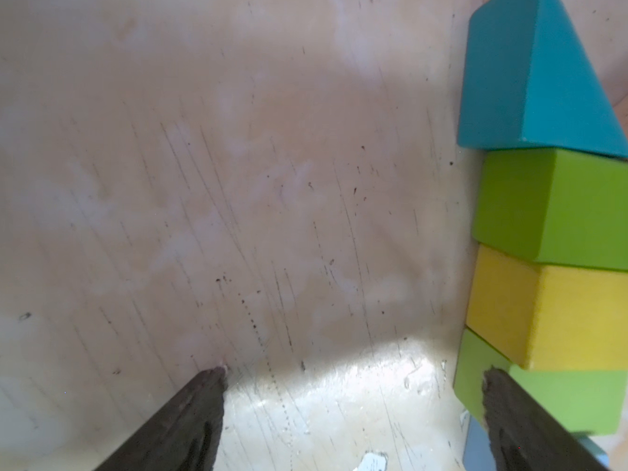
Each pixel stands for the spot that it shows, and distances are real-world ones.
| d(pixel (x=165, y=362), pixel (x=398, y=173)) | 87 millimetres |
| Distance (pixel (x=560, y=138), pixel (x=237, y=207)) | 89 millimetres |
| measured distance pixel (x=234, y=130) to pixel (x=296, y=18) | 34 millimetres |
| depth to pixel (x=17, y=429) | 97 millimetres |
